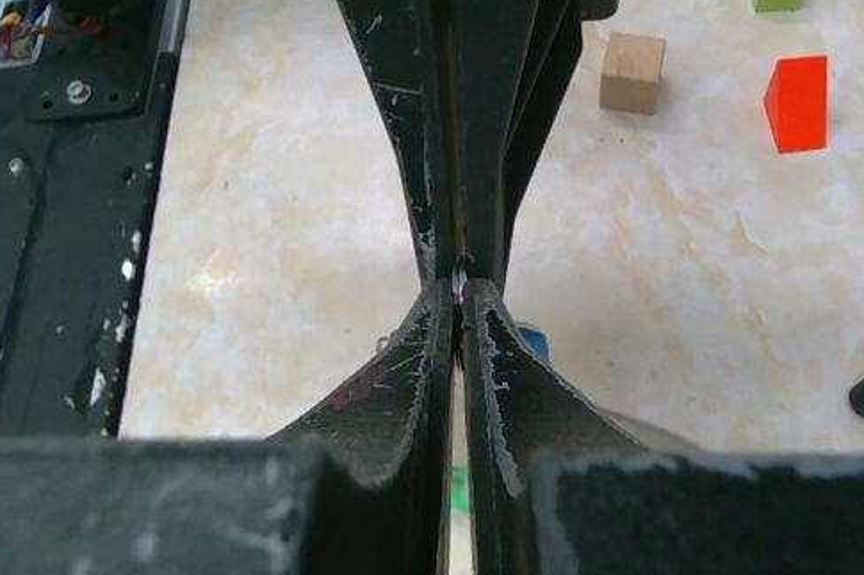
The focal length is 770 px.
Question: Moving sideways at a steady speed, the red block at (800, 77) would exit the picture slowest by heading which way, left or right?
Answer: Left.

Question: If a scanner bar swept this photo starting at its right side, which would it pass over later, the red block at (800, 77) or the wooden cube at (631, 63)?
Answer: The wooden cube.

